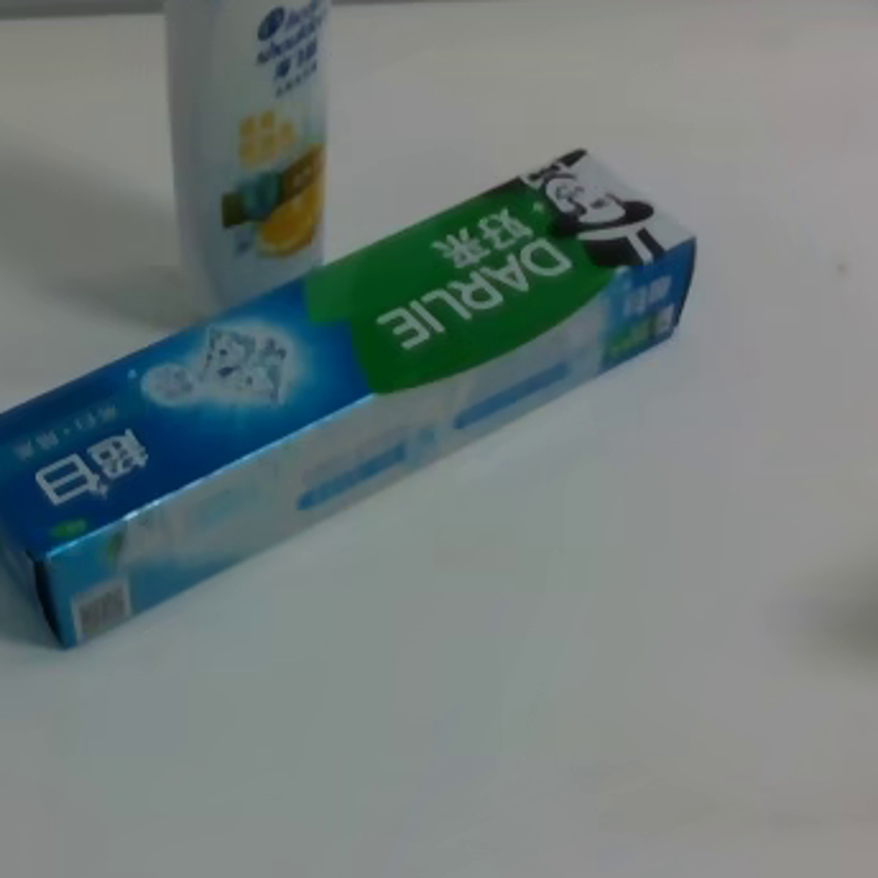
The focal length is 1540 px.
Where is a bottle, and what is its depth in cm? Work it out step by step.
Position in the image: (253, 103)
Edges: (169, 121), (325, 121)
Apparent size = 325 - 169 = 156 px
Physical size ≈ 4.7 cm
Depth = focal length × physical size / apparent size = 1540 × 4.7 / 156 = 46.4 cm
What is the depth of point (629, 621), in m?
0.455
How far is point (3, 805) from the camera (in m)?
0.415
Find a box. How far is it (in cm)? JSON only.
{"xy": [322, 399], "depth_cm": 44.7}
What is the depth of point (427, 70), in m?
0.623
